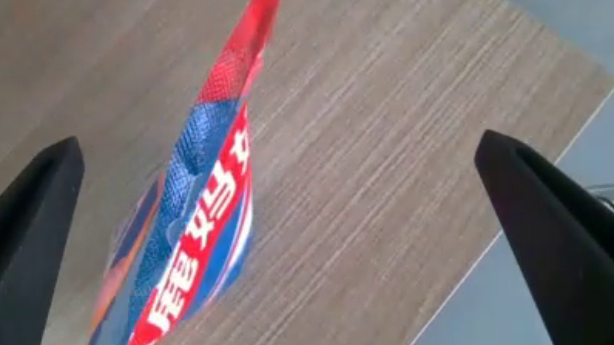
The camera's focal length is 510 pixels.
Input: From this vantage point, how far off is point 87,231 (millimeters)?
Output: around 292 mm
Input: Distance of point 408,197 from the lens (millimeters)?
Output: around 321 mm
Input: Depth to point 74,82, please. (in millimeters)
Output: around 312 mm
